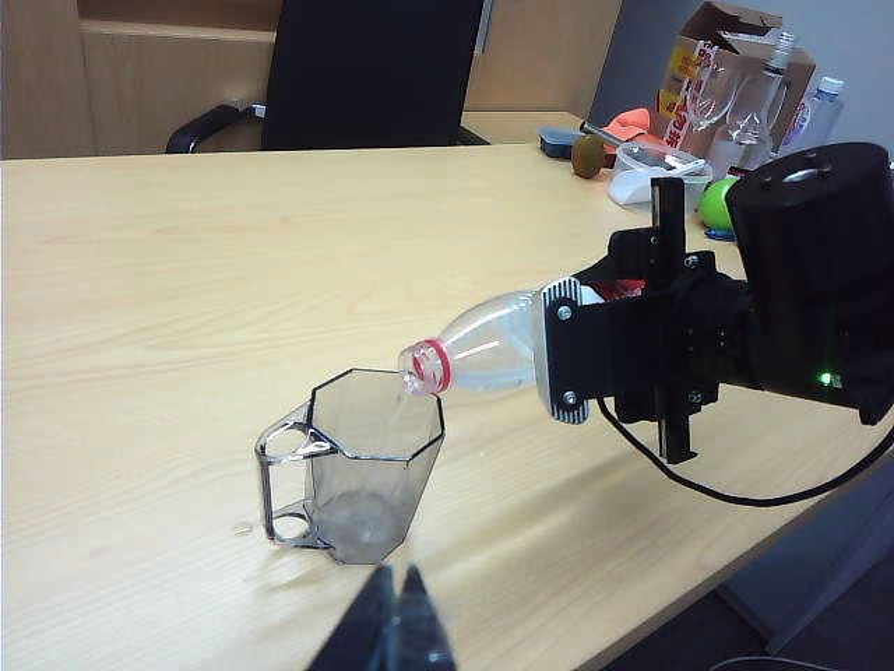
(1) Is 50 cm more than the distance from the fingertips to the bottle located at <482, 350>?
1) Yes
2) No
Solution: 1) Yes
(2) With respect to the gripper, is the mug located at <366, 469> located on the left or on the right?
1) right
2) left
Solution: 2) left
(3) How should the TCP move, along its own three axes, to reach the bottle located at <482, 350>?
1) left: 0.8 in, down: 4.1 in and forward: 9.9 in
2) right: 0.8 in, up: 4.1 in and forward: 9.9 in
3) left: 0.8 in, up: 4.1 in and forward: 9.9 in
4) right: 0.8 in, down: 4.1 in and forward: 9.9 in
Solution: 4) right: 0.8 in, down: 4.1 in and forward: 9.9 in
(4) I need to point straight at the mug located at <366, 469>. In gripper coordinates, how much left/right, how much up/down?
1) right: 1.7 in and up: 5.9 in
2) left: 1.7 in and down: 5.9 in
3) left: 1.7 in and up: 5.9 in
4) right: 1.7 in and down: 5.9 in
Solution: 2) left: 1.7 in and down: 5.9 in
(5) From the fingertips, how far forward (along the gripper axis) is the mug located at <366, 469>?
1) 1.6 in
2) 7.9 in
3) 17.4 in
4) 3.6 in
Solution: 2) 7.9 in
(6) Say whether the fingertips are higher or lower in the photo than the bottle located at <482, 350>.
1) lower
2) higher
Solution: 1) lower
